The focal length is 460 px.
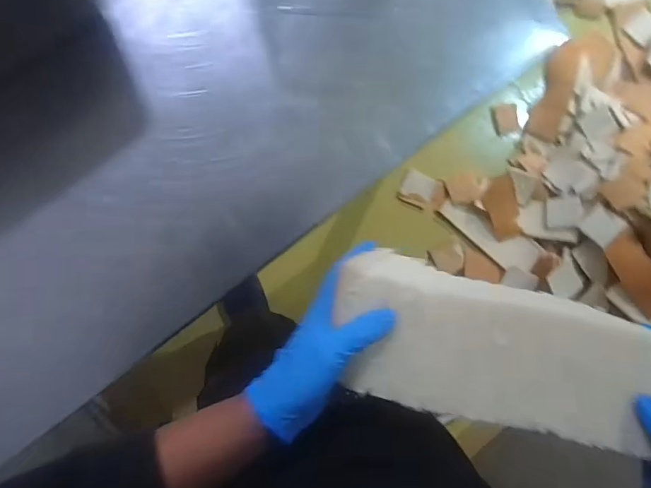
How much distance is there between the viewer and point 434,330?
14.05 inches

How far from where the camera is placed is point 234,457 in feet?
1.17

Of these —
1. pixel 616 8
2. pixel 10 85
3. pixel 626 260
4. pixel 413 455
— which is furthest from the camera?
pixel 616 8

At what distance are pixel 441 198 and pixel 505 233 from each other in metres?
0.23

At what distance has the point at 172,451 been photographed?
334 millimetres

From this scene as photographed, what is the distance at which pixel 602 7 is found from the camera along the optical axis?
139.6 cm

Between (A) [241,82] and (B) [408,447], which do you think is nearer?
(B) [408,447]

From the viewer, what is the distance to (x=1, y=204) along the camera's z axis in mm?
554

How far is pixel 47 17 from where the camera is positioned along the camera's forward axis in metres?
0.50

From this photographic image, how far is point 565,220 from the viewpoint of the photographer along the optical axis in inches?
53.39

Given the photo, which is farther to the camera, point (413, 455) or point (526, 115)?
point (526, 115)

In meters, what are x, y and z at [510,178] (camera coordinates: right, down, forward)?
(0.573, -0.203, 1.357)

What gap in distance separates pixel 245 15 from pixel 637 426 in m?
0.56

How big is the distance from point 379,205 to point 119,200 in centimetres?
93.2

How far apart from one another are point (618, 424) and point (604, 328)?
77 millimetres

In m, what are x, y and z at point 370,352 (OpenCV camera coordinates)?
(0.037, 0.086, 0.364)

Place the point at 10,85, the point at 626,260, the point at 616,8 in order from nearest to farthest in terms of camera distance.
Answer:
the point at 10,85 → the point at 626,260 → the point at 616,8

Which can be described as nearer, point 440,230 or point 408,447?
point 408,447

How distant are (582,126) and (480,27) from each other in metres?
1.06

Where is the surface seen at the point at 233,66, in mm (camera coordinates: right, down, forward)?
(-105, -208, 538)

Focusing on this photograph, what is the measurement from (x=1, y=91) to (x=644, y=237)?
4.789 ft

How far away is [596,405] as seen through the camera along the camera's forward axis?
13.90 inches

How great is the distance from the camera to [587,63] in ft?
4.60
